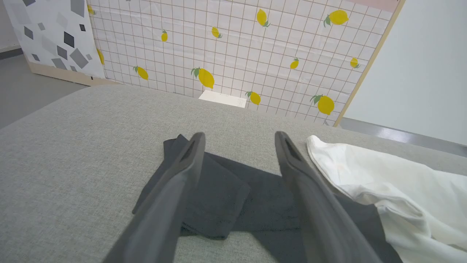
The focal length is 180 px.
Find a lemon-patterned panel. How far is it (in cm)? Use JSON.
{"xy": [237, 44], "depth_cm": 78.9}
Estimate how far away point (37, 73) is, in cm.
109.5
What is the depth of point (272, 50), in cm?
77.9
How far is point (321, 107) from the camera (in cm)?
87.9
